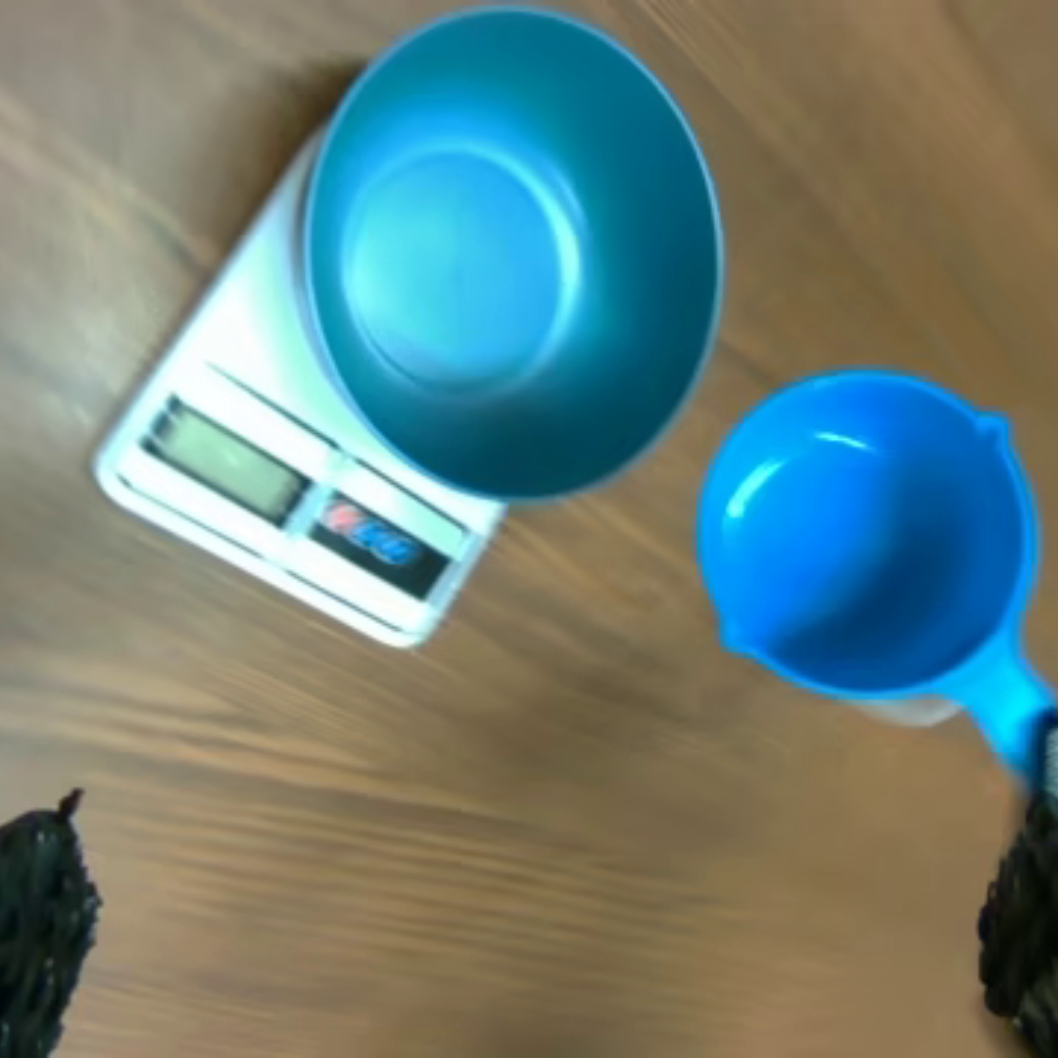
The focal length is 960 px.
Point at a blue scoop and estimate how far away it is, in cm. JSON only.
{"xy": [865, 504], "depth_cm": 27.9}
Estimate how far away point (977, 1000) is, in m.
0.780
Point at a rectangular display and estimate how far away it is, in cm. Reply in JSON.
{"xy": [186, 442], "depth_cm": 36.2}
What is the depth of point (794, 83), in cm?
51.7
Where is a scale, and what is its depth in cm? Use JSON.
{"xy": [245, 459], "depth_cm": 37.4}
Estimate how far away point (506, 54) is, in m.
0.337
